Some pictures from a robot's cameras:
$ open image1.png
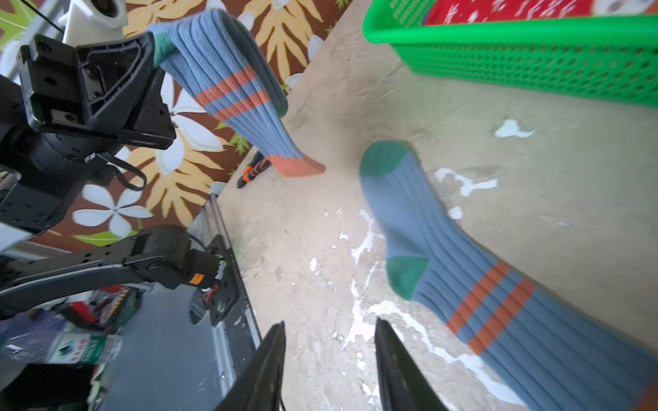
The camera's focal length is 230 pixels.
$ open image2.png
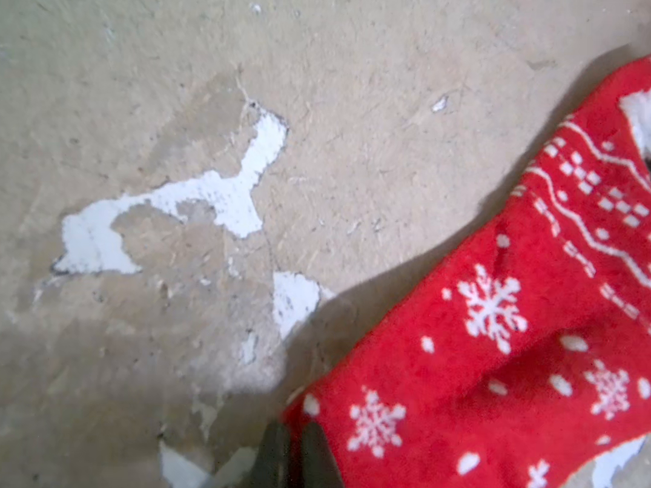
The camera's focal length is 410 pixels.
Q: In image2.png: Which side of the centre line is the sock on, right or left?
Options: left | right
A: right
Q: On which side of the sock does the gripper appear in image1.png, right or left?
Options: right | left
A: right
